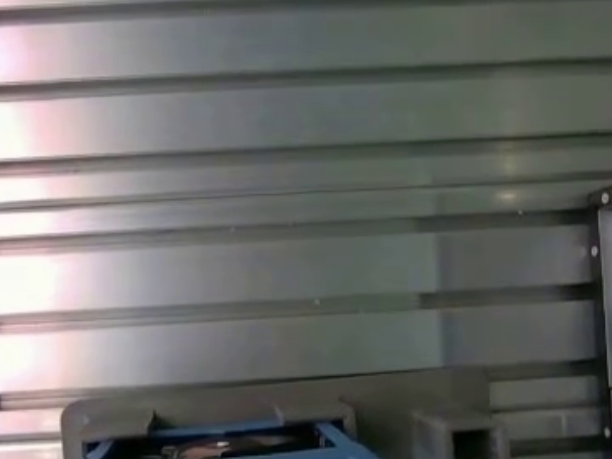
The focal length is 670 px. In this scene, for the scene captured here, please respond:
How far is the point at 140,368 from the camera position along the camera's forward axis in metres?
0.331

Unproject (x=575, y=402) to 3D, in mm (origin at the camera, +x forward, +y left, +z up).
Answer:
(363, -140, -91)

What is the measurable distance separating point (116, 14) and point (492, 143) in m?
0.208

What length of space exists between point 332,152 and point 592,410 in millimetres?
191

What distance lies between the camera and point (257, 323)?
1.123ft

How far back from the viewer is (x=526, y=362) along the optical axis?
1.181 ft

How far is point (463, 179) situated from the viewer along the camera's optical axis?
36.8 cm

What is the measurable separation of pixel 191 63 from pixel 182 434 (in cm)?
18.8

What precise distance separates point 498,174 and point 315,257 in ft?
0.348

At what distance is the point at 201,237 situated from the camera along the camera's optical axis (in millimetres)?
346

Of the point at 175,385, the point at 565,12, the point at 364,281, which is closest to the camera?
the point at 175,385

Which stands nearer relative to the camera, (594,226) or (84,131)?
(84,131)

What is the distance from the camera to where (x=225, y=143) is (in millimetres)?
352

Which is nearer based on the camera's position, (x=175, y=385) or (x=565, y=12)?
(x=175, y=385)

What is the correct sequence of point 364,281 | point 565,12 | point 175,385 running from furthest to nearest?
1. point 565,12
2. point 364,281
3. point 175,385

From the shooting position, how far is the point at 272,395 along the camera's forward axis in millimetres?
335

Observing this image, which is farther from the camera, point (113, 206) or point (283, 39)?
point (283, 39)

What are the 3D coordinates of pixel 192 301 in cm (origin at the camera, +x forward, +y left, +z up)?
(33.9, 5.8, -3.7)

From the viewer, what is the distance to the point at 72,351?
0.327 metres

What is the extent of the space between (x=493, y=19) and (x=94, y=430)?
0.963 feet

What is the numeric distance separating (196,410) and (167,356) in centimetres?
3.1

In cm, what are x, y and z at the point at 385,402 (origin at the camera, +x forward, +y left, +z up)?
(34.2, -4.0, -8.8)

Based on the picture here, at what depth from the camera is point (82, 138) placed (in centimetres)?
34.1
